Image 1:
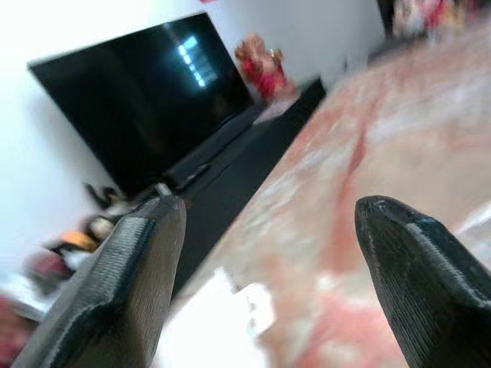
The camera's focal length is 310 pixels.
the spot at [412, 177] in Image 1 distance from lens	30.5cm
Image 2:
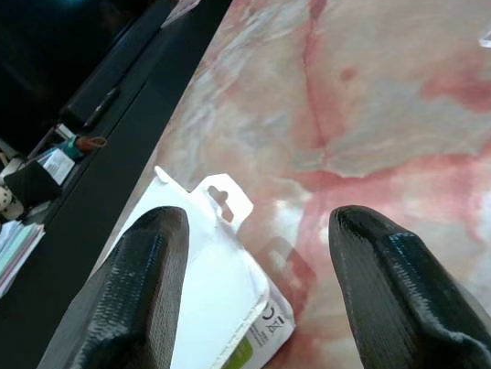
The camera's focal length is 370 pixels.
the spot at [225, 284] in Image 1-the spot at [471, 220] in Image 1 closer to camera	the spot at [471, 220] in Image 1
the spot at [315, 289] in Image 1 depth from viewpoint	24.5cm
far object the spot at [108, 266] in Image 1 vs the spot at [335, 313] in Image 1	the spot at [335, 313] in Image 1
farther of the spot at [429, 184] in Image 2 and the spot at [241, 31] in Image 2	the spot at [241, 31] in Image 2
